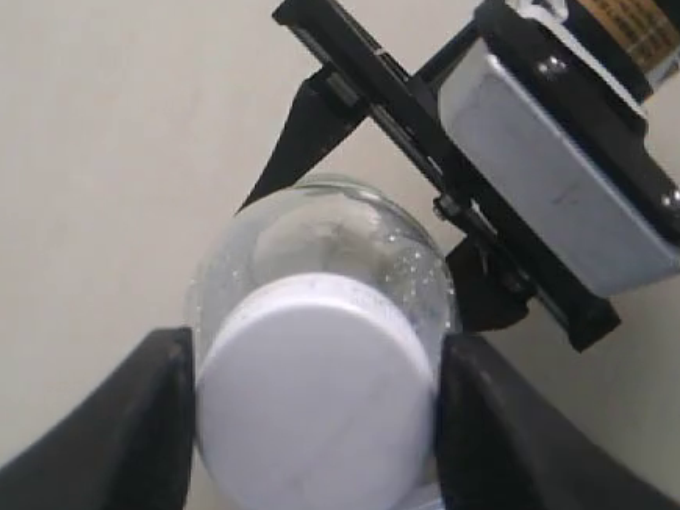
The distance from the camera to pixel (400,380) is 4 inches.
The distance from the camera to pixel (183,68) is 14 inches.
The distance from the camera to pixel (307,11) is 10 inches.
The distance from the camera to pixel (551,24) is 8 inches.
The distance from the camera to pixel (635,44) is 9 inches.
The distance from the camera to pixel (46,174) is 15 inches.
